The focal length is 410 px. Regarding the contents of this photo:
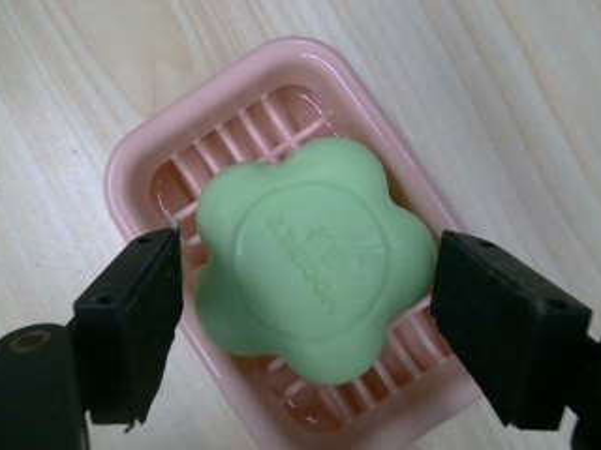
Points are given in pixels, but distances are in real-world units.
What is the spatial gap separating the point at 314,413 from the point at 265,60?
0.112 metres

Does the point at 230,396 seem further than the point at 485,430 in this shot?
No

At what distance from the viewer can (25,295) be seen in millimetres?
149

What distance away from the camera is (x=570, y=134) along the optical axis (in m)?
0.156

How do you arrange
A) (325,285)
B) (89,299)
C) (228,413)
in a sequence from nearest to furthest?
1. (89,299)
2. (325,285)
3. (228,413)

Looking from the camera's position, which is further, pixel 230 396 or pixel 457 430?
pixel 457 430

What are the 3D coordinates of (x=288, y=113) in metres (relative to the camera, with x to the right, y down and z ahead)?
(-0.004, -0.037, 0.136)

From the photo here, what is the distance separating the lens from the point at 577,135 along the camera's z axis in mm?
156

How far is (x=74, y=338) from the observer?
62 millimetres

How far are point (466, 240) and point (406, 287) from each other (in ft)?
0.069

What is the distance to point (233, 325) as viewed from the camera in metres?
0.102

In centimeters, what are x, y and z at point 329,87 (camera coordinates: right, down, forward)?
(0.9, -4.2, 12.5)

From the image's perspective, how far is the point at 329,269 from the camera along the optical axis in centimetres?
10.1

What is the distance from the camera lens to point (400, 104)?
0.155 meters

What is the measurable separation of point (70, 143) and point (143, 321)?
114mm

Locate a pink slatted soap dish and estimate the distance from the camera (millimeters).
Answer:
(138, 164), 121 millimeters

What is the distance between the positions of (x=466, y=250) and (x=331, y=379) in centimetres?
4.6

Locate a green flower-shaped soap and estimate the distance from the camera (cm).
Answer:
(312, 263), 10.1 cm

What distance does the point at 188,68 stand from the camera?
0.153 metres
